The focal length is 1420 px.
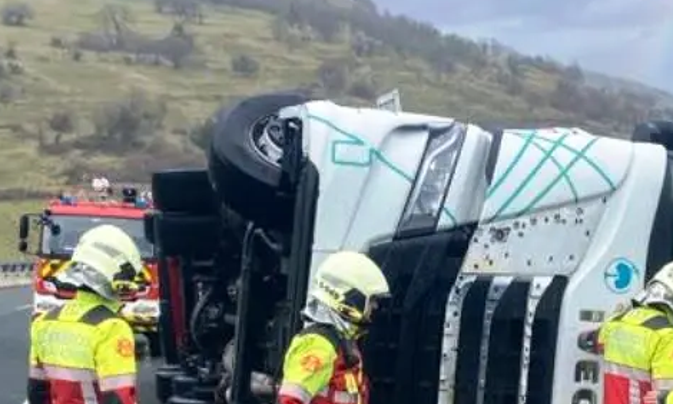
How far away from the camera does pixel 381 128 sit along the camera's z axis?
22.0ft

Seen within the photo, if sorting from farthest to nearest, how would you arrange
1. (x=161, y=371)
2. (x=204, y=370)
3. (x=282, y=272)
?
1. (x=161, y=371)
2. (x=204, y=370)
3. (x=282, y=272)

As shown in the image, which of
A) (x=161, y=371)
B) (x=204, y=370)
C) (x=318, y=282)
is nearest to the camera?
(x=318, y=282)

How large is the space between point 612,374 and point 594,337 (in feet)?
0.89

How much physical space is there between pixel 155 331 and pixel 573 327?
11.5m

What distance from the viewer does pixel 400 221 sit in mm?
6575

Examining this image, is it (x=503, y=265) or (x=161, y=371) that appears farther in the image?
(x=161, y=371)

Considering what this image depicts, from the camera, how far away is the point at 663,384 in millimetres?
6013

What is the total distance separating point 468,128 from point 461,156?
0.61 ft

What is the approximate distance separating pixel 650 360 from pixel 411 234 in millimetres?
1255

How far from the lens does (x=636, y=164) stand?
6.66 m

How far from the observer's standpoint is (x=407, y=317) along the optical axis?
257 inches

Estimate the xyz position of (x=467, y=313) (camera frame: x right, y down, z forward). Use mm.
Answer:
(604, 512, 6506)

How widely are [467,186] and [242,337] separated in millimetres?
1412

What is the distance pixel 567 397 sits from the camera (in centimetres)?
645

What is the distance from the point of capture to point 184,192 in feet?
35.4

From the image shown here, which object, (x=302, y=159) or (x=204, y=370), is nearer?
(x=302, y=159)

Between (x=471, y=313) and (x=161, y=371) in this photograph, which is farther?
(x=161, y=371)

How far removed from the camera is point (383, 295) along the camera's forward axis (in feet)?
19.4

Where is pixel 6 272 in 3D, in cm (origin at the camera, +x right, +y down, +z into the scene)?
(-1371, 298, 6030)

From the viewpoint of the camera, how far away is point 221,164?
7.29 m

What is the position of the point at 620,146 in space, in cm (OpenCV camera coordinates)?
(136, -27, 674)

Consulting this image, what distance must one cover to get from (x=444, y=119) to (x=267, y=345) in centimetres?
153
